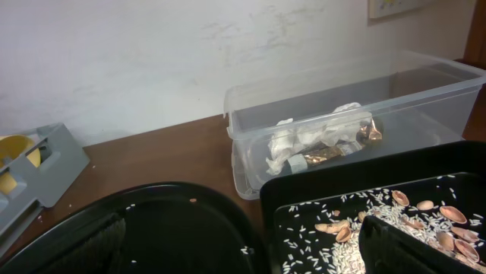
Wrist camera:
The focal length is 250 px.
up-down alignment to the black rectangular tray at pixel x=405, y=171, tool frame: Down by 0.093m.
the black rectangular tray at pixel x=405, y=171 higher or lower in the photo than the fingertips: Higher.
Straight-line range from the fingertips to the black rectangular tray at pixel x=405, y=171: 0.290m.
